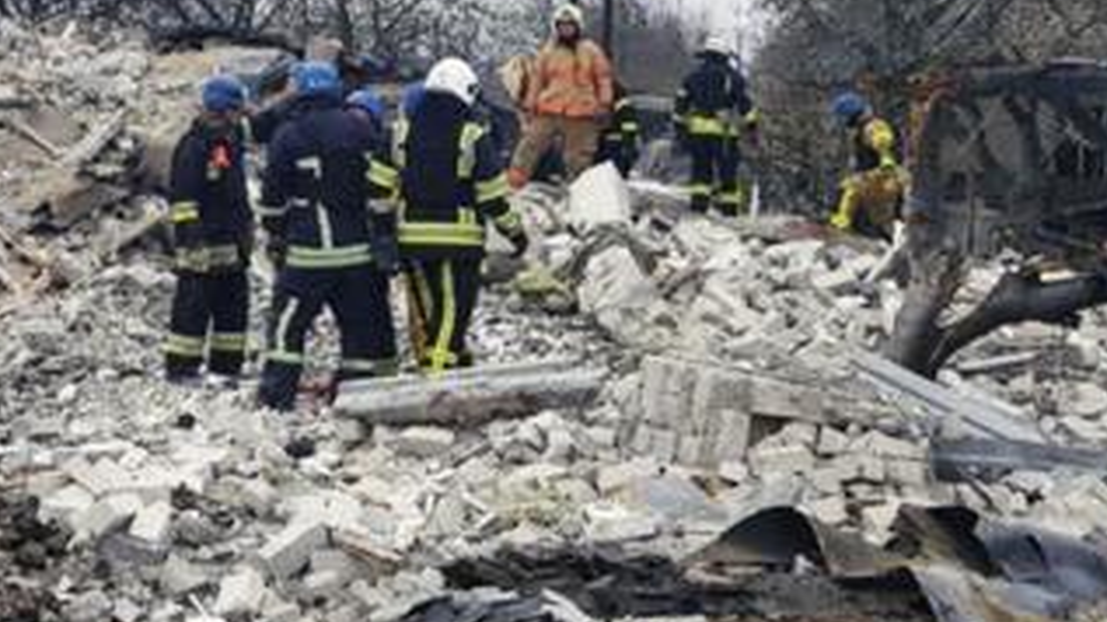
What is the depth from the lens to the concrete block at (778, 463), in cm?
763.7
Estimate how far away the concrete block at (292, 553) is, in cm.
660.5
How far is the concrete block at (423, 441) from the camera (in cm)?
813.3
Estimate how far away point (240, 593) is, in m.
6.363
